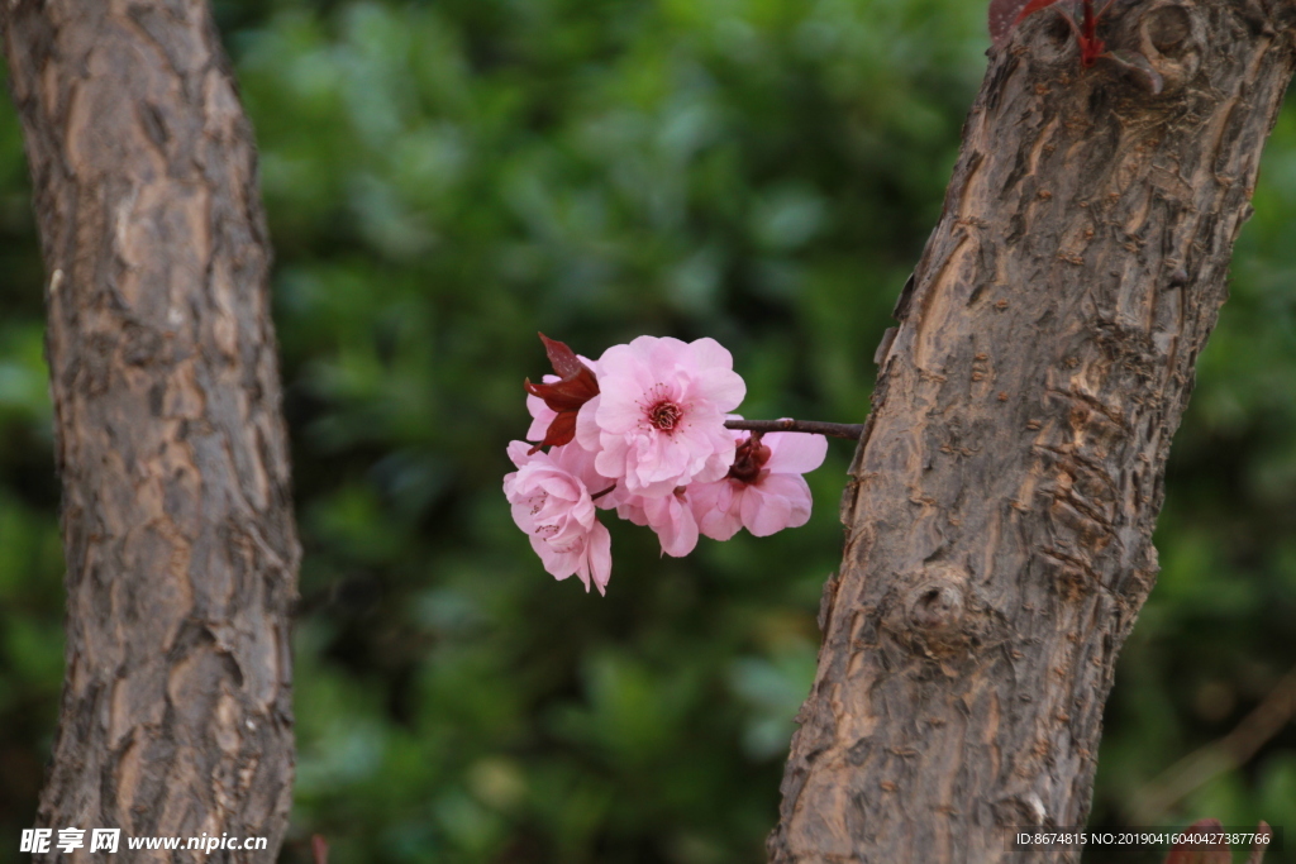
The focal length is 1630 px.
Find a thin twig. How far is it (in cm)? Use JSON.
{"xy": [800, 426], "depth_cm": 37.5}
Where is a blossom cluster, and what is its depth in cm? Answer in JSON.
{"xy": [649, 456], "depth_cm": 35.6}
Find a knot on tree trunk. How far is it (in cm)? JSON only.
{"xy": [935, 611], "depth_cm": 33.9}
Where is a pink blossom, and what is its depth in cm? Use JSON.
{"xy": [662, 414], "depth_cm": 36.0}
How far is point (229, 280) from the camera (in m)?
0.475
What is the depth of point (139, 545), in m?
0.442
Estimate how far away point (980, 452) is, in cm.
35.0
